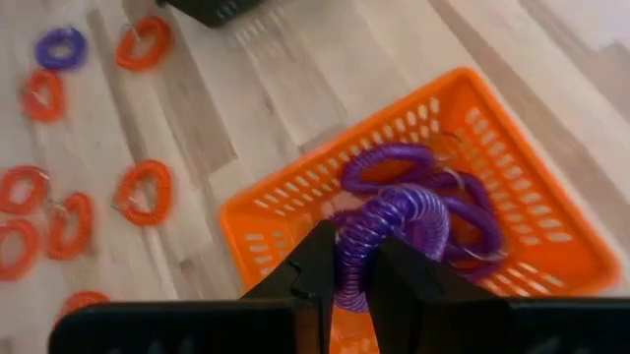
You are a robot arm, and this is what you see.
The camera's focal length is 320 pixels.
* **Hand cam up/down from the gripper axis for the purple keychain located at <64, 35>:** up
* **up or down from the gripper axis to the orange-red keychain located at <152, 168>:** down
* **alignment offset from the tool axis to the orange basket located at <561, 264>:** right by 10 centimeters, down by 3 centimeters
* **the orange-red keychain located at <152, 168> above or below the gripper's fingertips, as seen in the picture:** above
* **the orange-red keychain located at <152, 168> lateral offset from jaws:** left by 15 centimeters
